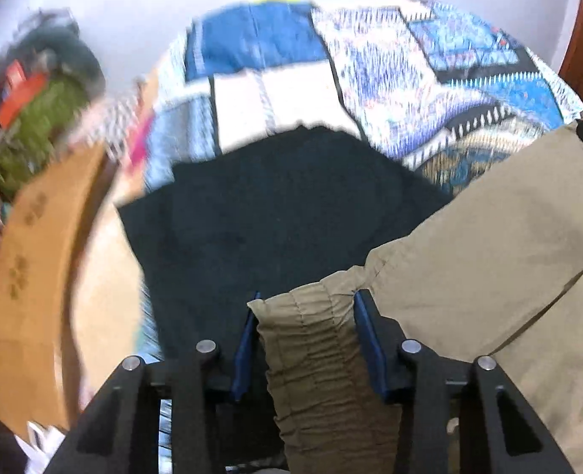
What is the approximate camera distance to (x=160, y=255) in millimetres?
198

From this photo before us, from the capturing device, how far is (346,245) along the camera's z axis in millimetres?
185

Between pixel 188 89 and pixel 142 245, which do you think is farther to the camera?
pixel 188 89

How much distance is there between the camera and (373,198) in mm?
200

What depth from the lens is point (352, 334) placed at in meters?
0.112

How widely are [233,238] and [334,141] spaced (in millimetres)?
138

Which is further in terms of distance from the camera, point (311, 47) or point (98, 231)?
point (311, 47)

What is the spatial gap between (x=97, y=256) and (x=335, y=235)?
23.0cm

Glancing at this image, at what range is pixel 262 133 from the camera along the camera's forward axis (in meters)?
0.272

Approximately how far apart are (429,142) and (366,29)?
25.5 cm

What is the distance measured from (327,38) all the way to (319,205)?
28.5 centimetres

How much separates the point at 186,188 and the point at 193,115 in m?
0.105

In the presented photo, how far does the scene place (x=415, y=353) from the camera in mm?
70

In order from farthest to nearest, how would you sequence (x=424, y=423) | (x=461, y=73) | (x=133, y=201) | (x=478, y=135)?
(x=461, y=73), (x=133, y=201), (x=478, y=135), (x=424, y=423)

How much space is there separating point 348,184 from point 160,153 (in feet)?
0.644

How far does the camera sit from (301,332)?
4.52 inches

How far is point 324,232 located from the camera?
0.640ft

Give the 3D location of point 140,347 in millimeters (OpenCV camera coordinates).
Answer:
(-115, 83, 159)

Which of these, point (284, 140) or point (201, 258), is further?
point (284, 140)

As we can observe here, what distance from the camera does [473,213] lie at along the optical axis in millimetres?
126

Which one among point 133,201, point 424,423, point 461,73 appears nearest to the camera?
point 424,423

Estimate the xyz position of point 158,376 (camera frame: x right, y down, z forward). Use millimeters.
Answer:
(-42, 43, 65)

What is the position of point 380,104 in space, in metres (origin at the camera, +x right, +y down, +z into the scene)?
(0.110, -0.166, 0.282)
